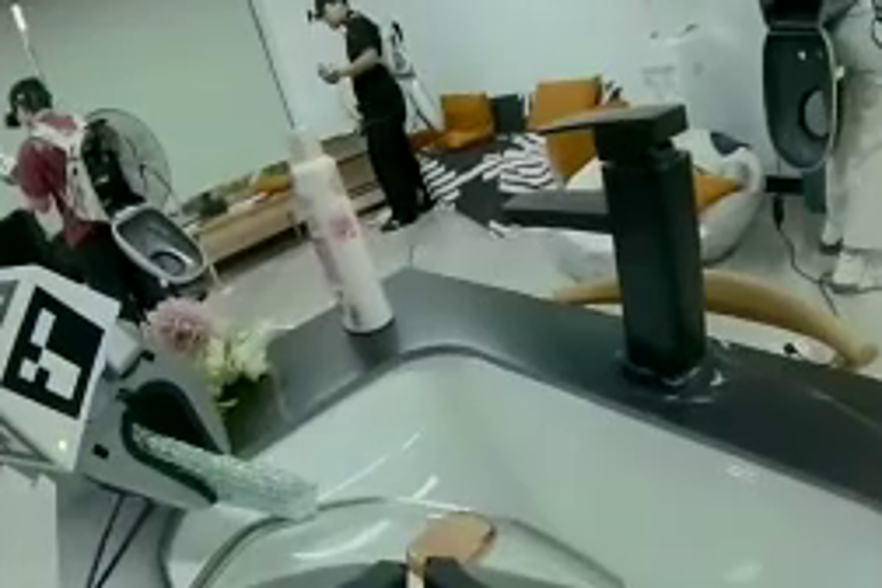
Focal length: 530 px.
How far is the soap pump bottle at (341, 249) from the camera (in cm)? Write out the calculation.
True size ≈ 21.3 cm
Edge pixels: (294, 133), (373, 327)
Apparent size = √((373 − 294)² + (327 − 133)²) = 209 px
Distance from the camera = focal length × true size / apparent size = 530 × 21.3 / 209 = 54.0 cm
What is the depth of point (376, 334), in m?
0.549
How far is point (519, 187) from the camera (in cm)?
301.5
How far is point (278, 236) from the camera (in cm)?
429.0
